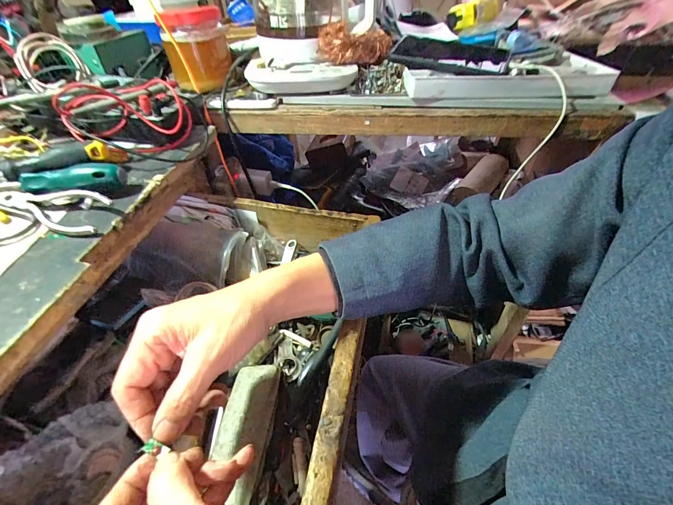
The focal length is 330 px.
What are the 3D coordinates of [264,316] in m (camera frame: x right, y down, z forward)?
(-0.058, 0.052, 0.268)

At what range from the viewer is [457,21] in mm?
564

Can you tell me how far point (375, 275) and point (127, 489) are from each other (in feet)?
0.754

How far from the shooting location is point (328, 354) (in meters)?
0.398

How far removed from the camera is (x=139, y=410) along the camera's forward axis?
0.747 ft

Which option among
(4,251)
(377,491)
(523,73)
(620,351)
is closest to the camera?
(620,351)

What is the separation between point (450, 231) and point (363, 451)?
629 millimetres

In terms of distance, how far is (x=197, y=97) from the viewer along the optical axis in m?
0.475

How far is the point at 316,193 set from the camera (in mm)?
846

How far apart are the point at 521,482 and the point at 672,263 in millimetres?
156

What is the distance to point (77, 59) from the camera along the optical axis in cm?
51.0

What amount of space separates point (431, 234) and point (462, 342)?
608 mm

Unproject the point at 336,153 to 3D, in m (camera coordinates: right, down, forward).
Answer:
(0.001, -0.268, 0.896)

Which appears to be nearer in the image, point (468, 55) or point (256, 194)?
point (468, 55)

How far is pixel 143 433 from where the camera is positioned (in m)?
0.224

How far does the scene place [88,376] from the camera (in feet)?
1.126

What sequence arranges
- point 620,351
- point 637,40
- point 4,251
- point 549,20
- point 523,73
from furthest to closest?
point 549,20 > point 637,40 > point 523,73 > point 4,251 > point 620,351

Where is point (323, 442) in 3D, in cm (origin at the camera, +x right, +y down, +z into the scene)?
(-1.0, 14.9, 26.1)

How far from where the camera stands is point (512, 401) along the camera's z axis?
394mm

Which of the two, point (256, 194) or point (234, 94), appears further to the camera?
point (256, 194)

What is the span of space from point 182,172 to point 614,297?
0.431m

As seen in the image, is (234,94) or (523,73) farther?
(234,94)

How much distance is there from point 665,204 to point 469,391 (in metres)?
0.360
